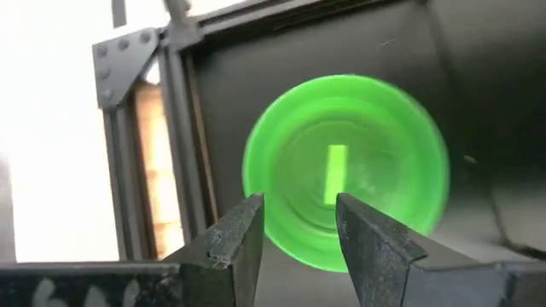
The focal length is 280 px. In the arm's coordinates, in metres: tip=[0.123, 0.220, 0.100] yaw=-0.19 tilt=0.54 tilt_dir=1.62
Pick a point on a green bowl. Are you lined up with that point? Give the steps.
Green bowl: pixel (380, 162)
Where the gripper would land: (309, 205)
Error right in the picture ≈ 0.052 m
Error up in the picture ≈ 0.030 m
Picture right, in the arm's axes = (cos(yaw), sin(yaw)) = (cos(-0.19), sin(-0.19)) = (0.982, -0.189)
Picture up, in the arm's axes = (-sin(yaw), cos(yaw)) = (0.189, 0.982)
Move = error right * picture right + error up * picture up = 0.052 * (0.982, -0.189) + 0.030 * (0.189, 0.982) = (0.057, 0.020) m
Goal = tip + move = (0.123, 0.220) + (0.057, 0.020) = (0.180, 0.240) m
Length of the move = sqrt(0.057^2 + 0.020^2) = 0.060 m
Lined up (within 0.02 m)? 0.060 >= 0.02, so no
